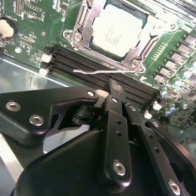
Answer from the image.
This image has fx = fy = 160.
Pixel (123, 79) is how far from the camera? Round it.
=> 8 inches
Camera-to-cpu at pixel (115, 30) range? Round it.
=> 6 inches
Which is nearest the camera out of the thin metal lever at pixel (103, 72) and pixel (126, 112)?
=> pixel (126, 112)
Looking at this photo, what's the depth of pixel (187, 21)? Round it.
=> 6 inches
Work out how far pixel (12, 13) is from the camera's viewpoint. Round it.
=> 7 inches
